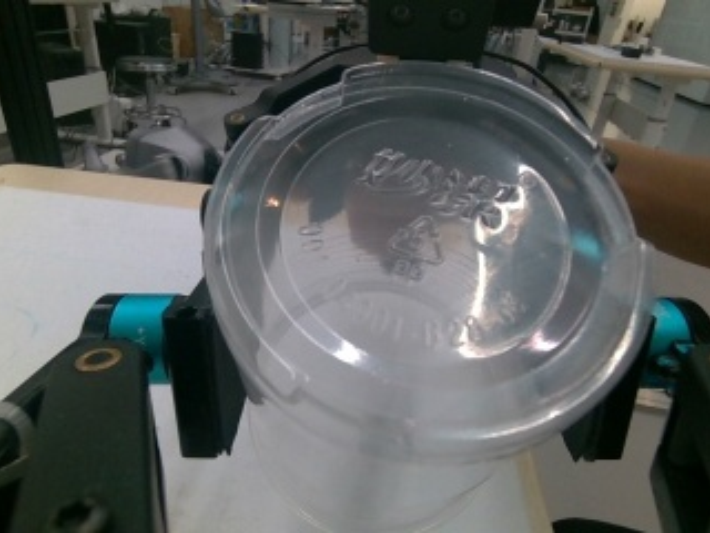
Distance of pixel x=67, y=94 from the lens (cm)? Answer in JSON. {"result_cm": 212}
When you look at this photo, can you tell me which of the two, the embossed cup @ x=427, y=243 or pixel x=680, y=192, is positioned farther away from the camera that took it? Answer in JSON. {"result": "pixel x=680, y=192"}
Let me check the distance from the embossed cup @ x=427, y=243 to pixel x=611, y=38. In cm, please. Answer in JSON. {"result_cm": 323}
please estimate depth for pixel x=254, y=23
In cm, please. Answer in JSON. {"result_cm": 405}
